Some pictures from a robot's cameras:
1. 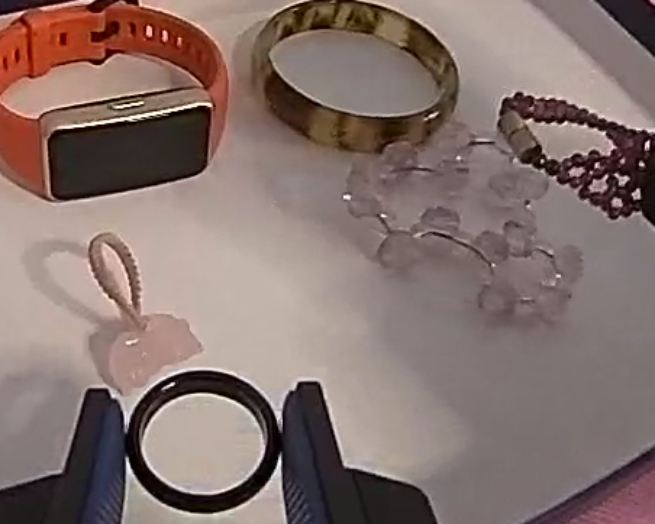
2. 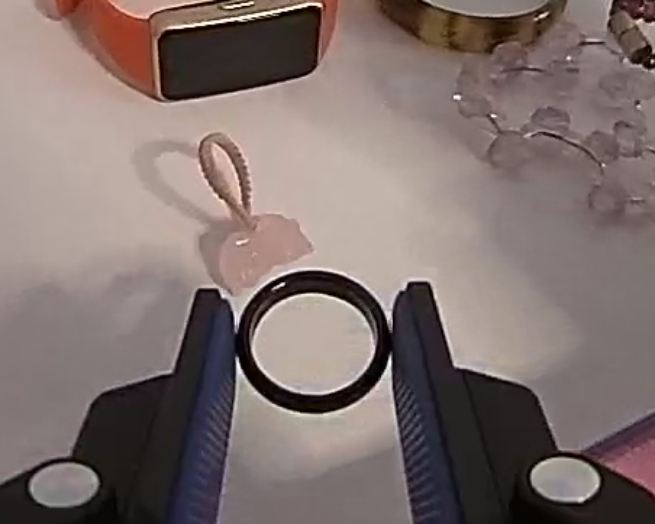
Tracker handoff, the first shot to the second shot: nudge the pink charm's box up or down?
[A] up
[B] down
A
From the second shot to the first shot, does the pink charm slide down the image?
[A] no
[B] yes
B
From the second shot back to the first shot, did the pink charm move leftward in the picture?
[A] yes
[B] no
A
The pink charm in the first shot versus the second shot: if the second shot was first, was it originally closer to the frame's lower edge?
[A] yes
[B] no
B
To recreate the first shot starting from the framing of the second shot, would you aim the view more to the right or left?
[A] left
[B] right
B
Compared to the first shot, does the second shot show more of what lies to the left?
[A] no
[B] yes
B
